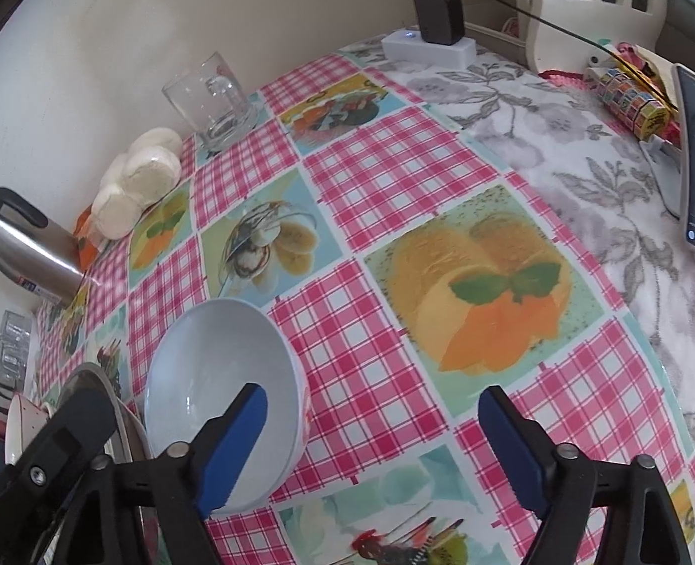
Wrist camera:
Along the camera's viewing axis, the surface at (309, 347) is 19.0 cm out.
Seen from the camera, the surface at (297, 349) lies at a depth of 19.3 cm.
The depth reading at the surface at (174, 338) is 16.6 cm.
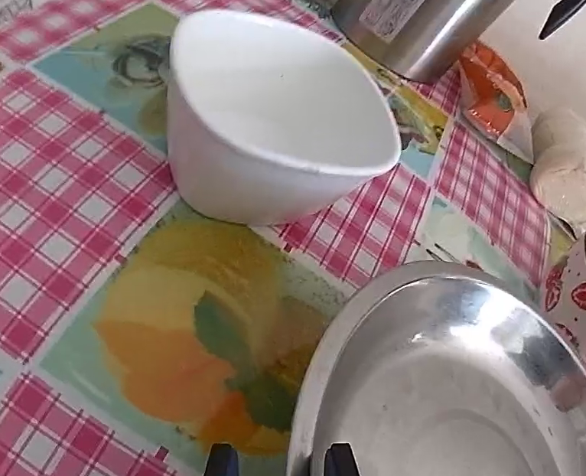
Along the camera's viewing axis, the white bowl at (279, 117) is 27.2 cm out.
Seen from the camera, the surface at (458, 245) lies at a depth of 30.7 cm.
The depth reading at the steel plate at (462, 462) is 18.5 cm.
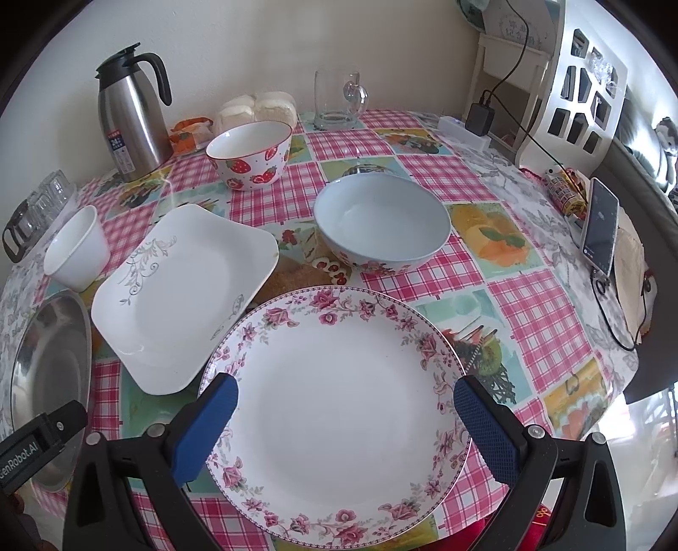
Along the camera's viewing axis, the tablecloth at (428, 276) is 23.9 cm out.
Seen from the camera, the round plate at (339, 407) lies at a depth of 17.1 cm.
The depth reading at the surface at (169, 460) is 5.2 cm.
